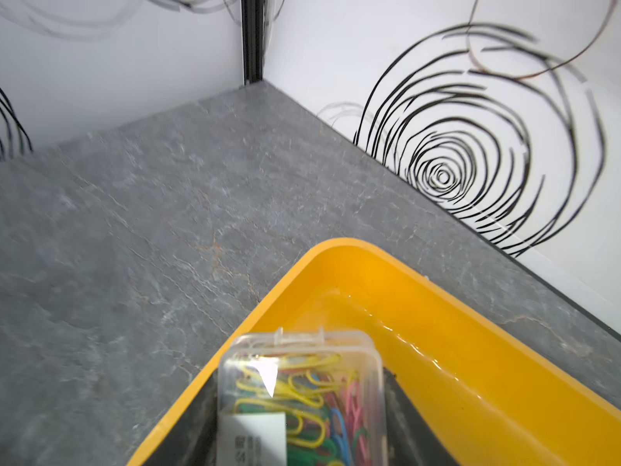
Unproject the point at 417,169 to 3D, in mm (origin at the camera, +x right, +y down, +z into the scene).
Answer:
(174, -97, 433)

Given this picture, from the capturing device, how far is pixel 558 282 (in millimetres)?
365

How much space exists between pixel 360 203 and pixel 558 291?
11.57 inches

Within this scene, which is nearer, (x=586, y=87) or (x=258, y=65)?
(x=586, y=87)

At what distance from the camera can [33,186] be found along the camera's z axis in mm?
296

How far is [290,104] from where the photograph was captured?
0.49 metres

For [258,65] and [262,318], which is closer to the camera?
[262,318]

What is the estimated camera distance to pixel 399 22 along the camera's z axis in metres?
0.36

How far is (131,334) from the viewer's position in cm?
22.8

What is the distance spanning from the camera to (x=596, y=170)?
0.30m

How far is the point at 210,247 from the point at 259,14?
0.45 m

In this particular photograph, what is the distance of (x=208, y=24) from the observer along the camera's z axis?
45.7 cm

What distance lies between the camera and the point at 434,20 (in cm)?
33.7

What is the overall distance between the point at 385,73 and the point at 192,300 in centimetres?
40.2

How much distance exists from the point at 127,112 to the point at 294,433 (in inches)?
21.42

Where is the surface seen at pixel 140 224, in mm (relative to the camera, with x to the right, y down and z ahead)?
(-196, -9, 292)

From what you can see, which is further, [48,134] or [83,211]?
[48,134]

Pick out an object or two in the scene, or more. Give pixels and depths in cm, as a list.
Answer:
- yellow storage box (440, 322): 22.7 cm
